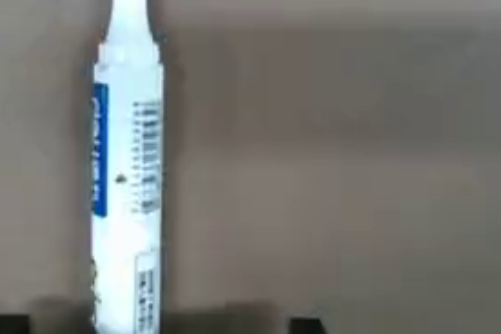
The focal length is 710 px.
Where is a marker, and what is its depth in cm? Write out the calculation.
Position in the image: (129, 71)
Endpoints: (90, 241), (158, 241)
Apparent size = 158 - 90 = 68 px
Physical size ≈ 1.3 cm
Distance = focal length × physical size / apparent size = 710 × 1.3 / 68 = 13.6 cm
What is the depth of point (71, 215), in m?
0.158
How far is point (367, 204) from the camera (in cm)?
16.0
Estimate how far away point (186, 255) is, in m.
0.160
